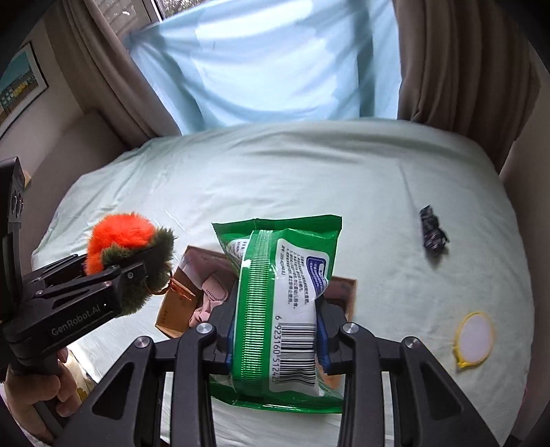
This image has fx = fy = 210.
How far do you reckon the open cardboard box at column 171, row 309 is from the green wipes packet at column 285, row 303? around 32.7 centimeters
How far off is the pale green bed sheet at column 275, row 179 from whoever took this picture? around 51.5 centimeters
At what distance from the camera does the green wipes packet at column 285, row 303 appear? around 9.2 centimeters
Which one is closer up, the open cardboard box at column 171, row 309 or the light blue cloth at column 268, row 62? the open cardboard box
Say the depth of point column 245, row 184. around 53.4 centimeters
Let me know the depth of point column 189, row 98. around 83.2 centimeters
Please verify whether the lens is less than 90 centimeters from point column 204, row 230. True or false? true
Please identify which of point column 359, row 158 and point column 136, row 192 is nearest the camera. point column 359, row 158
